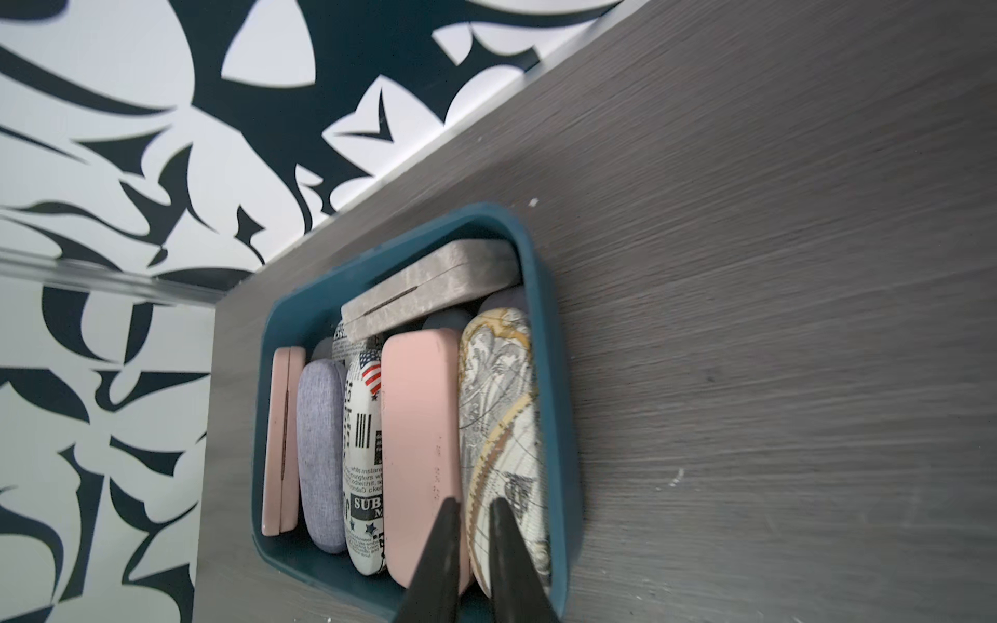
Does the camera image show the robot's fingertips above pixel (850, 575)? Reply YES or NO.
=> YES
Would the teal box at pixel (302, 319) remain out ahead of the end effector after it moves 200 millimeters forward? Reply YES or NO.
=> YES
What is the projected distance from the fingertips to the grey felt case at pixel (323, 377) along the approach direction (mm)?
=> 195
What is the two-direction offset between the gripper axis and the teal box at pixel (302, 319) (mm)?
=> left: 207 and down: 96
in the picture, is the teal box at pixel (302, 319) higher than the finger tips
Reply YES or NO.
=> YES
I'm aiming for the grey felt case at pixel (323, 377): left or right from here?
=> left
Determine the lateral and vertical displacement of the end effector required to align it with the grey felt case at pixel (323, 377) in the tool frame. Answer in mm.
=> left: 144 and down: 100
